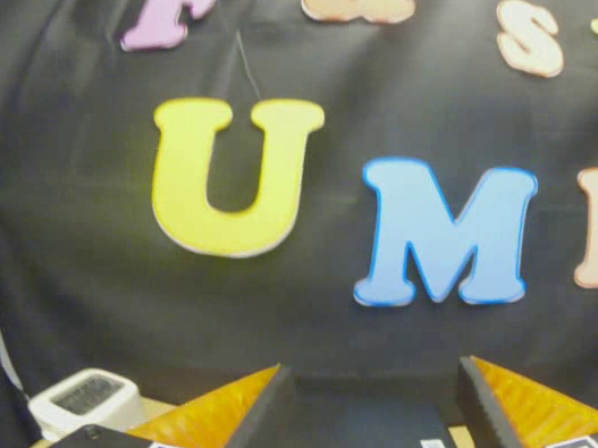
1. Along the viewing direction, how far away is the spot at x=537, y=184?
60 cm
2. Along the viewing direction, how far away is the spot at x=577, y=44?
53 cm
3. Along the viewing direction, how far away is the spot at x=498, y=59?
57 cm
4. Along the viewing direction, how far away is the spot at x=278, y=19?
63 cm
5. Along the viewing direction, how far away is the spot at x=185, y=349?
74 cm
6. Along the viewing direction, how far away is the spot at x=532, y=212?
61 cm
